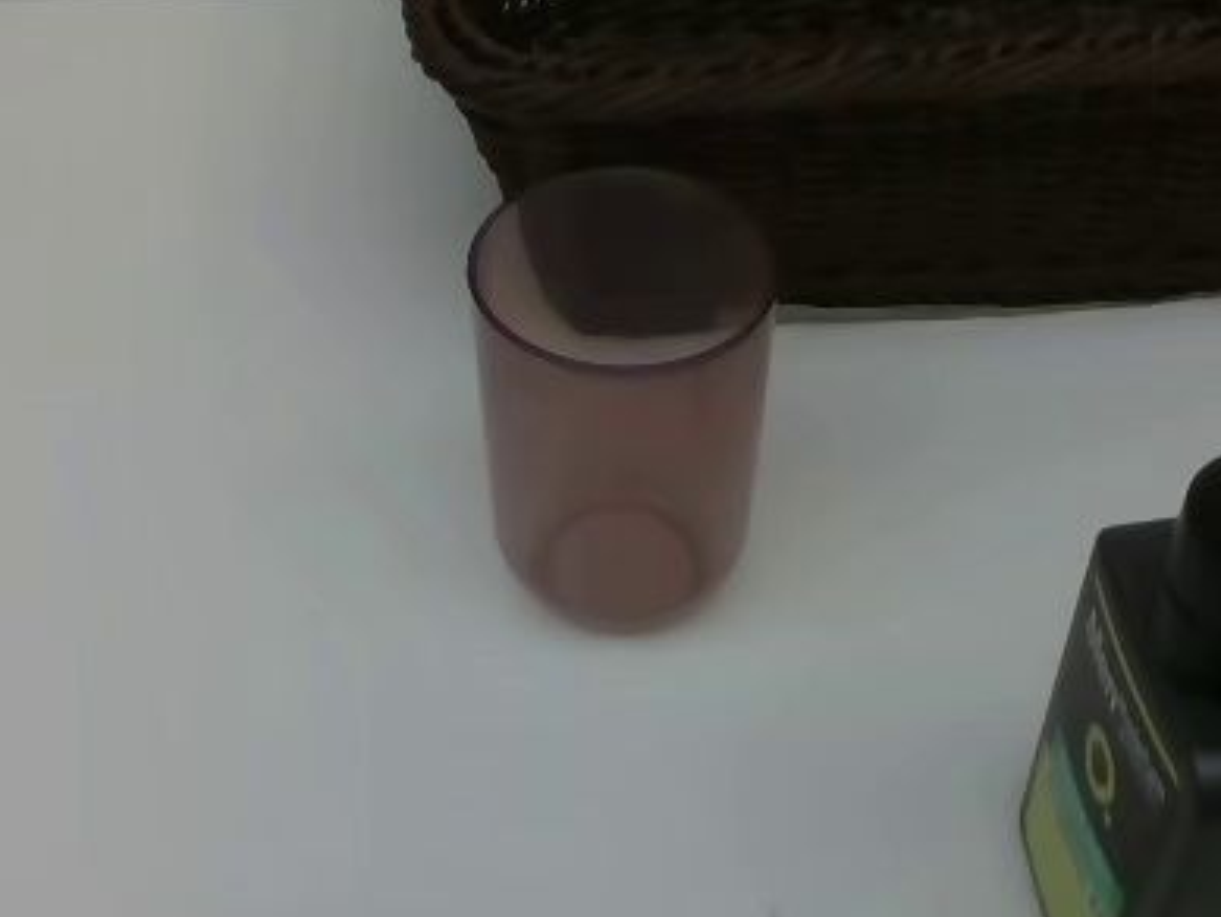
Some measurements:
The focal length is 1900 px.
**If the arm picks up the mauve cup located at (626, 284) and sets it down on the label located at (1106, 780), is its sideways motion in the image rightward?**
yes

**Seen through the back of a slide of this image, which side holds the dark basket located at (987, 70), left or right?**
left

**Suppose the image is rotated so its left edge becomes the top edge. Would the label located at (1106, 780) be below or above the mauve cup located at (626, 284)?**
below

**To move the dark basket located at (987, 70) off the picture by the shortest route, should it be slid right or left?**
right

